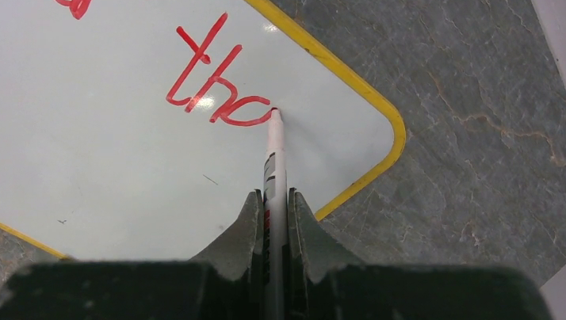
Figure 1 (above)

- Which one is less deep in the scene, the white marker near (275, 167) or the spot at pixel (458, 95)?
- The white marker near (275, 167)
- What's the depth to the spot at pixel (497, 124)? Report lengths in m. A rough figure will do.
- 0.44 m
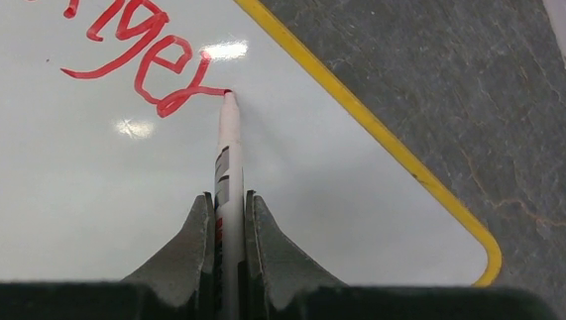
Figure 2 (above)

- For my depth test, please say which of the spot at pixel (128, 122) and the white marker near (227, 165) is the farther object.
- The spot at pixel (128, 122)
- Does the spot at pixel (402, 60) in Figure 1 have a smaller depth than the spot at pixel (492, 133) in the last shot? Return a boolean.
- True
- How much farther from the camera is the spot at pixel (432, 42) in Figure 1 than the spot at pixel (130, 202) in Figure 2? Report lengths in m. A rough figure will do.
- 0.19 m
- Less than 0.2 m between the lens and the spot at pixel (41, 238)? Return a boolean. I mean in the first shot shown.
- False
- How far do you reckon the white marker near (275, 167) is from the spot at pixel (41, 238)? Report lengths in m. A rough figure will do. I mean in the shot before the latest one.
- 0.24 m
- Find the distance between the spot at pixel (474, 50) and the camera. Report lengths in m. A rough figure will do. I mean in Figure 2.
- 0.47 m
